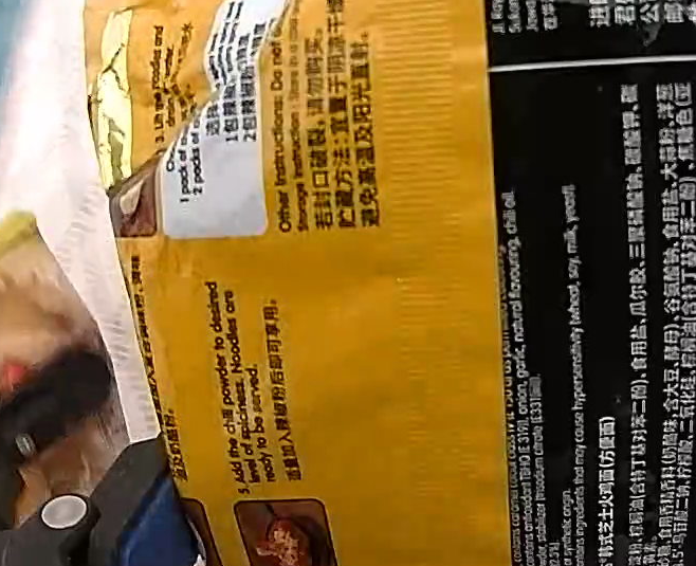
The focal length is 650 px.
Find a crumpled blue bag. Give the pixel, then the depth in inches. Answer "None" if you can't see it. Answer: None
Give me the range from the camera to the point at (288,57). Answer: 2.8 inches
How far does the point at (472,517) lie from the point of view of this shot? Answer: 3.1 inches
